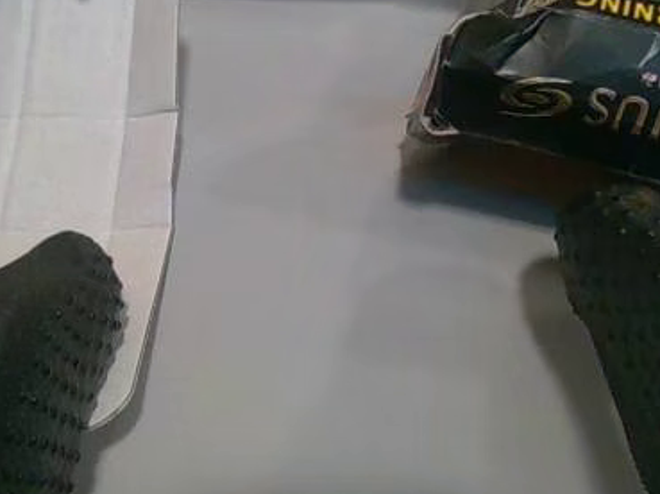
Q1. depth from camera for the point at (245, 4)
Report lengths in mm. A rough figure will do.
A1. The camera is 165 mm from the point at (245, 4).

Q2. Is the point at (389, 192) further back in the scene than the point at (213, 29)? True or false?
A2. false

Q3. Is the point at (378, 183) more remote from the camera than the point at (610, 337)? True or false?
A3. true

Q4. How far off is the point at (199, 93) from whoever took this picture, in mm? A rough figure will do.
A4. 146 mm, roughly.

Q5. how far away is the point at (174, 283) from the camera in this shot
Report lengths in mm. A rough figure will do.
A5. I'd estimate 117 mm.

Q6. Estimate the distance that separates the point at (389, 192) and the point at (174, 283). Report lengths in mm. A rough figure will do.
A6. That's roughly 41 mm.

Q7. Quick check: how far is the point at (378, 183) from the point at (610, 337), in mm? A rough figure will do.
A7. Around 53 mm.

